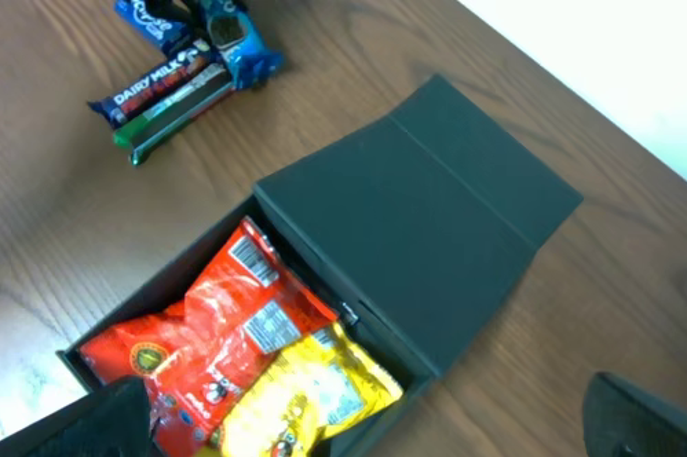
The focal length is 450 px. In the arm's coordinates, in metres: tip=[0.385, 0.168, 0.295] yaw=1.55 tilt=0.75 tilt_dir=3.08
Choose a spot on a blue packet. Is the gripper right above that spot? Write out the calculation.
Blue packet: at (251, 61)
Spot straight below the gripper: (346, 397)
Offset right in the picture ~ -0.098 m
Offset up in the picture ~ 0.306 m
Picture right, in the arm's axes = (cos(yaw), sin(yaw)) = (cos(1.55), sin(1.55)) = (0.021, 1.000)
Picture up, in the arm's axes = (-sin(yaw), cos(yaw)) = (-1.000, 0.021)
Move = offset right * picture right + offset up * picture up = -0.098 * (0.021, 1.000) + 0.306 * (-1.000, 0.021) = (-0.308, -0.092) m
Target = tip + move = (0.385, 0.168) + (-0.308, -0.092) = (0.077, 0.076) m
Length of the move = sqrt((-0.308)**2 + (-0.092)**2) = 0.321 m
Lined up (within 0.02 m)? 0.321 >= 0.02, so no
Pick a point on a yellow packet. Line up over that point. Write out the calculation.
Yellow packet: at (325, 387)
Spot straight below the gripper: (346, 397)
Offset right in the picture ~ -0.016 m
Offset up in the picture ~ 0.007 m
Picture right, in the arm's axes = (cos(yaw), sin(yaw)) = (cos(1.55), sin(1.55)) = (0.021, 1.000)
Picture up, in the arm's axes = (-sin(yaw), cos(yaw)) = (-1.000, 0.021)
Move = offset right * picture right + offset up * picture up = -0.016 * (0.021, 1.000) + 0.007 * (-1.000, 0.021) = (-0.007, -0.016) m
Target = tip + move = (0.385, 0.168) + (-0.007, -0.016) = (0.378, 0.152) m
Length of the move = sqrt((-0.007)**2 + (-0.016)**2) = 0.017 m
Lined up before the move (within 0.02 m)? 0.017 < 0.02, so yes
